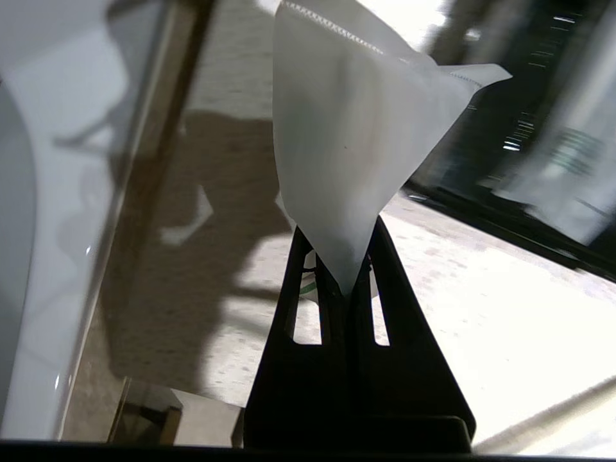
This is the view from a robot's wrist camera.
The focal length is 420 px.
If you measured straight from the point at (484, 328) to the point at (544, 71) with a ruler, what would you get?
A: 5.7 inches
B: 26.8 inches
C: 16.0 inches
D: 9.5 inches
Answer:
A
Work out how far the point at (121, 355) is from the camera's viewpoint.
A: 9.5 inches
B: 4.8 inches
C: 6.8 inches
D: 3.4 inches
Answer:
A
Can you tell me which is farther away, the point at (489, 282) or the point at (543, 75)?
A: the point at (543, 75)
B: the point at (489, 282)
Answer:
B
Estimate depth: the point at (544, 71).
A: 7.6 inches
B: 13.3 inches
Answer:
A
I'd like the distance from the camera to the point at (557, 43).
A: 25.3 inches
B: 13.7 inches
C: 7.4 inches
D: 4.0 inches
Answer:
C
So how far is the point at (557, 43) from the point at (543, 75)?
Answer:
0.6 inches
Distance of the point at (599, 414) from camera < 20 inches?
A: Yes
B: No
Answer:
A
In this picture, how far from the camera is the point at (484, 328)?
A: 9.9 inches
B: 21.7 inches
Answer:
A
